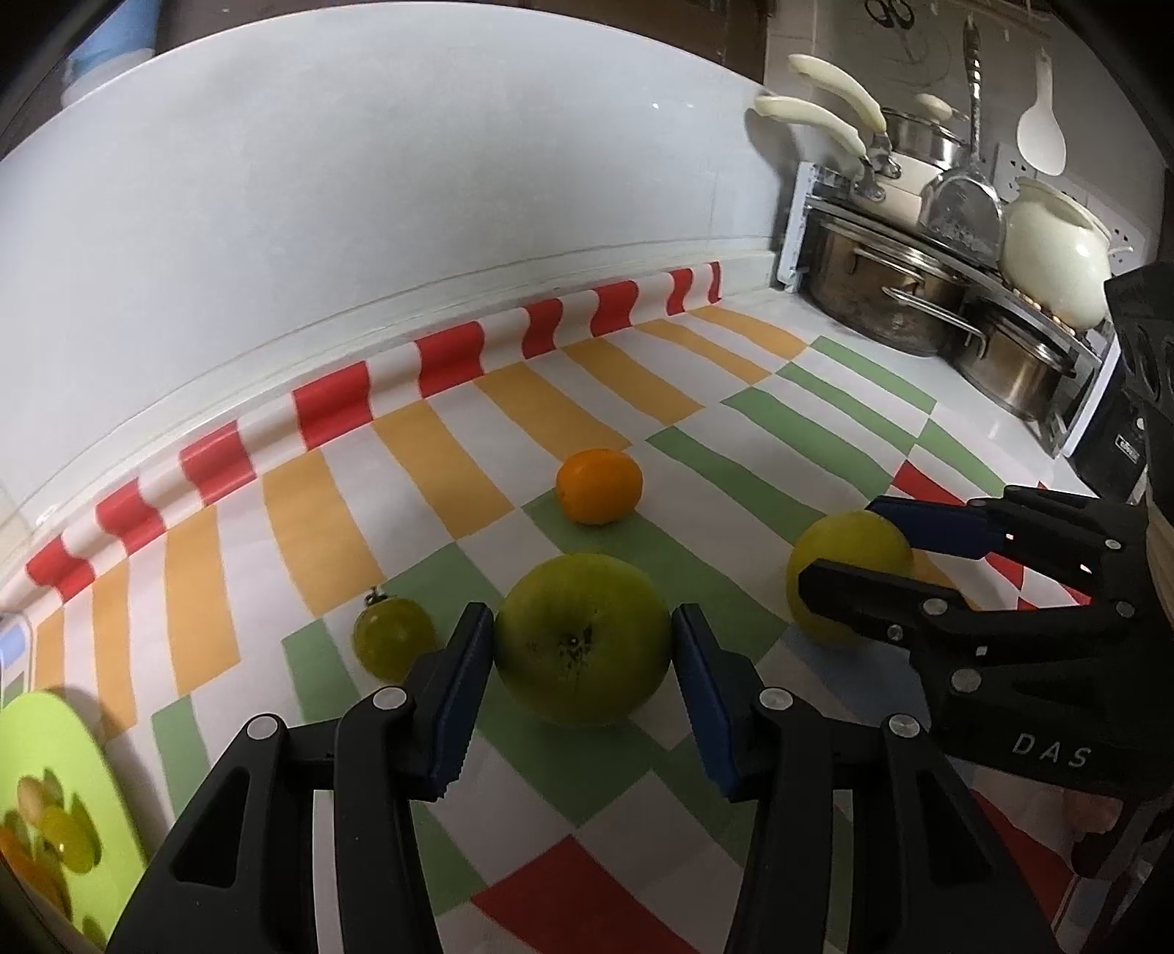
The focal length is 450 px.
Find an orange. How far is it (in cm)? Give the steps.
Pixel: (596, 485)
Opposite edges: (555, 486), (642, 486)
Size in pixels = 642 - 555 = 87 px
Real size ~ 3.6 cm
Depth = focal length * real size / size in pixels = 450 * 3.6 / 87 = 18.6 cm
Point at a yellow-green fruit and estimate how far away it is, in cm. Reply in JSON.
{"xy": [393, 630], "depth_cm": 12.8}
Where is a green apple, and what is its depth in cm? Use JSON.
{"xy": [580, 630], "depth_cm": 10.7}
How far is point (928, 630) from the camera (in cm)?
8.2
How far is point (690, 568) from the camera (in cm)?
17.7
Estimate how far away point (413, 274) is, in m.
0.227
